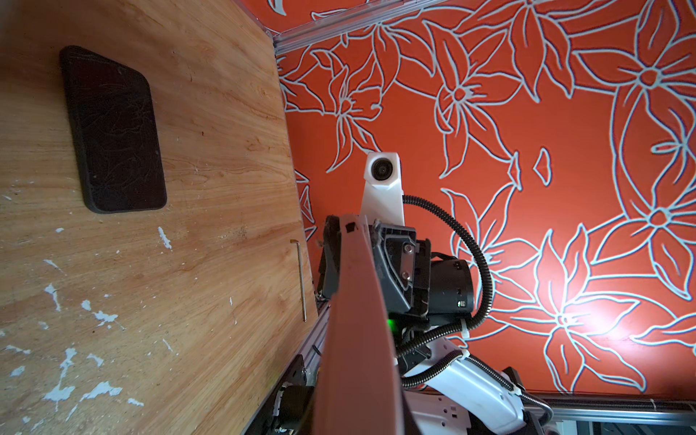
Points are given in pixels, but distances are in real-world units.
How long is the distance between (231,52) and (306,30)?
28.9cm

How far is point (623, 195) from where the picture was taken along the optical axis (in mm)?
567

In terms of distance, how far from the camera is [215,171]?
0.389 metres

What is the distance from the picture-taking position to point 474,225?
2.127ft

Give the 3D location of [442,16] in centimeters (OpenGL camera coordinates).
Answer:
(22.4, 45.5, -61.4)

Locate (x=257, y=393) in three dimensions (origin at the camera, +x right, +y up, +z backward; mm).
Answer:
(-164, -293, -415)

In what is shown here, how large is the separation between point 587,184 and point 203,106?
0.823 meters

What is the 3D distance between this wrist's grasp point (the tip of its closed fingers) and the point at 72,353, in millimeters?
273

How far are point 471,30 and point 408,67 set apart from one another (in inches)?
6.53

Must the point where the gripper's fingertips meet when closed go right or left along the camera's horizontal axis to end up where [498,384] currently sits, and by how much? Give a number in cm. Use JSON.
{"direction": "right", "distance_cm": 20.4}

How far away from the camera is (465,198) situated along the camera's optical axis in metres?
0.646

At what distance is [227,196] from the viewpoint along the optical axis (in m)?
0.408

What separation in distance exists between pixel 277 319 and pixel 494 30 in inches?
31.42

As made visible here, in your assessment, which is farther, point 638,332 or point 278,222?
point 638,332

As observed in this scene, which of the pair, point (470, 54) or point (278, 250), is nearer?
point (278, 250)

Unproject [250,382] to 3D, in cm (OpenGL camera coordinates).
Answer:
(-17.0, -26.7, -40.2)

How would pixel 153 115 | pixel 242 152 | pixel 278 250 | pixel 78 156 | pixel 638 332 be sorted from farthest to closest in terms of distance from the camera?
pixel 638 332 → pixel 278 250 → pixel 242 152 → pixel 153 115 → pixel 78 156

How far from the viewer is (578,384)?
0.637 m

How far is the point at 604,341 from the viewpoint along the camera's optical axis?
0.612 metres

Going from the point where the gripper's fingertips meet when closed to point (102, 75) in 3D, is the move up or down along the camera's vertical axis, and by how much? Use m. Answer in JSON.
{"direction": "up", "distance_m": 0.177}

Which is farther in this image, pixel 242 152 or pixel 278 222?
pixel 278 222

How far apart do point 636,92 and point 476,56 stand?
1.152 ft

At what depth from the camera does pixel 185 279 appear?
0.316 meters

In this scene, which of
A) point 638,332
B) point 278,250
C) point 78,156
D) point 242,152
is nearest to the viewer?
point 78,156

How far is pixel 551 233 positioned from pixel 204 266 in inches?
29.68

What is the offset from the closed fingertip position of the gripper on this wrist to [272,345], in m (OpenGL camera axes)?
(-0.157, -0.194, -0.375)

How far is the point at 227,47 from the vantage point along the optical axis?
457mm
